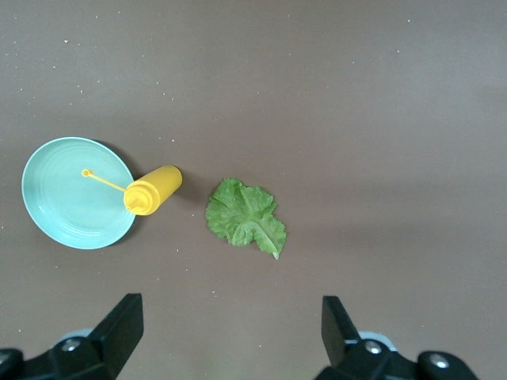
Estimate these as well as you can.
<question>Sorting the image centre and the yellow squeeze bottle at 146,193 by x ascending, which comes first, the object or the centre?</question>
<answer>the object</answer>
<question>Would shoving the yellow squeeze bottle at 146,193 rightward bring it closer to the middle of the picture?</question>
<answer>yes</answer>
